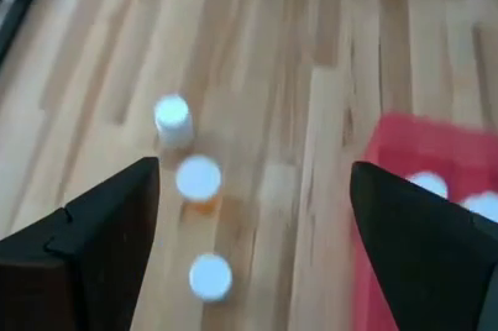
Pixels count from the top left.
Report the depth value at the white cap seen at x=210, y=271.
The white cap seen at x=210, y=271 sits about 35.6 centimetres away.
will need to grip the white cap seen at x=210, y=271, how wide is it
About 3.7 centimetres across.
